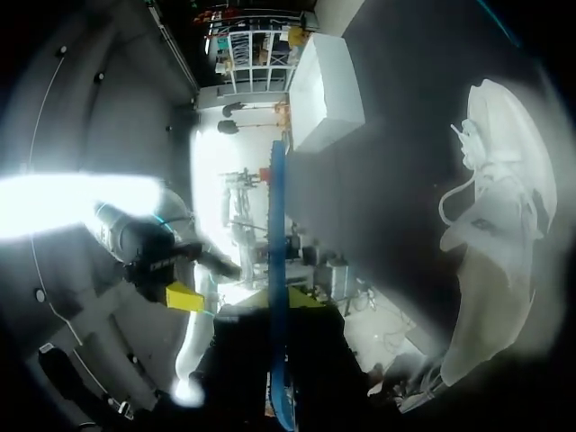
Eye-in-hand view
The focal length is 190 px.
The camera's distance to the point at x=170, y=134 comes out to 13.4 feet.
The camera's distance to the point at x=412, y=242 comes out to 0.9 feet.
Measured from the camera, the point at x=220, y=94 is 13.9 feet away.
